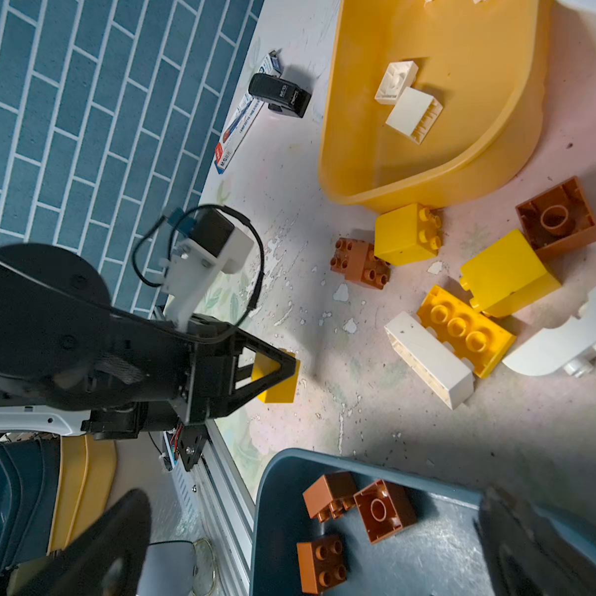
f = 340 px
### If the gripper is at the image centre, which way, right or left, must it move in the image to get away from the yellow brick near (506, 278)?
Left.

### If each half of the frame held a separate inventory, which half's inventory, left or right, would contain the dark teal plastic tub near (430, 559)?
Right.

